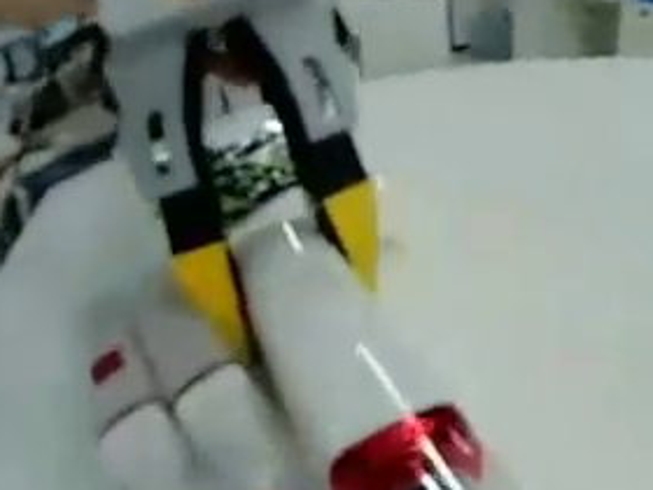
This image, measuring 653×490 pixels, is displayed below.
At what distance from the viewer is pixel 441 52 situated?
200.2 cm

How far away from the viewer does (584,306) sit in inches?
6.92

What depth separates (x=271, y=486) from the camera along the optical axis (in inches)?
5.50

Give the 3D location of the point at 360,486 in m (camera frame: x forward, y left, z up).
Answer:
(0.097, -0.005, -0.052)

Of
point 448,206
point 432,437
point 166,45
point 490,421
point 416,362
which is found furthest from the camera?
point 448,206

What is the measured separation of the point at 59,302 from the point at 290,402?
0.735 ft

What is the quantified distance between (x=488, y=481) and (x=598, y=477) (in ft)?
0.175

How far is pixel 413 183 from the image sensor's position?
0.299m

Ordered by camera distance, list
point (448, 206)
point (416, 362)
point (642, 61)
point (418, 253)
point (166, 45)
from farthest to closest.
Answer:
point (642, 61)
point (448, 206)
point (418, 253)
point (166, 45)
point (416, 362)

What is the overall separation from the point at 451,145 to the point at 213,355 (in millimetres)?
251

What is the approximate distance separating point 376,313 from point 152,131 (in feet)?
0.358

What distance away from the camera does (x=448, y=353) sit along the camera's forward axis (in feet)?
0.561

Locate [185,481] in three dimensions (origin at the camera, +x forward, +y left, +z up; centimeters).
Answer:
(13.5, 4.8, -6.9)

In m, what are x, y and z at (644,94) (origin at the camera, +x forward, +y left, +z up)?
(0.433, -0.324, 0.183)

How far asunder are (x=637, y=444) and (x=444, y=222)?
0.510 feet

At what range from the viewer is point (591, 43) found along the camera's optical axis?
3.080 m

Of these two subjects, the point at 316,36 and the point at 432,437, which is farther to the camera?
the point at 316,36

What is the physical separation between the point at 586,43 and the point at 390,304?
3.756 m

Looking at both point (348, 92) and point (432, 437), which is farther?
point (348, 92)

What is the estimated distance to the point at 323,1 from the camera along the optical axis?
0.178m

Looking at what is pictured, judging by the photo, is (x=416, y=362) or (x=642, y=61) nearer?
(x=416, y=362)

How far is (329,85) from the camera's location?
0.184 m

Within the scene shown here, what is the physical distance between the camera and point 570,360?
6.07 inches
